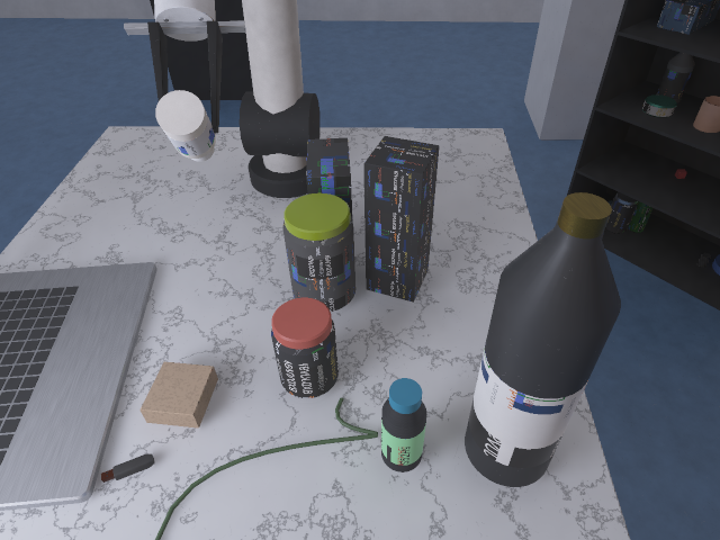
[request] is the bottle at (x=403, y=425) further away than 0.33 m from cam
(Y/N)
[reply] Y
[request] At what distance from the camera does the jar at (x=321, y=249) appear (meters)?
[reply] 0.616 m
[request] Tell me if point (x=151, y=398) is nearer to the camera than 0.4 m. (Y/N)
[reply] N
[request] distance from the bottle at (x=403, y=425) to the jar at (x=321, y=249) (meters)?
[reply] 0.233 m
[request] I want to know how far point (x=420, y=410) is from the camera. Measure in meters.
[reply] 0.481 m
[request] depth check: point (x=165, y=371) vs point (x=360, y=219), which is farther
[reply] point (x=360, y=219)
[request] Checking: how far is point (x=416, y=269) from my camera right now (meters)?
[reply] 0.672 m
[request] In the actual world, point (x=151, y=398) is how far from point (x=92, y=367) (meters)?
[reply] 0.108 m
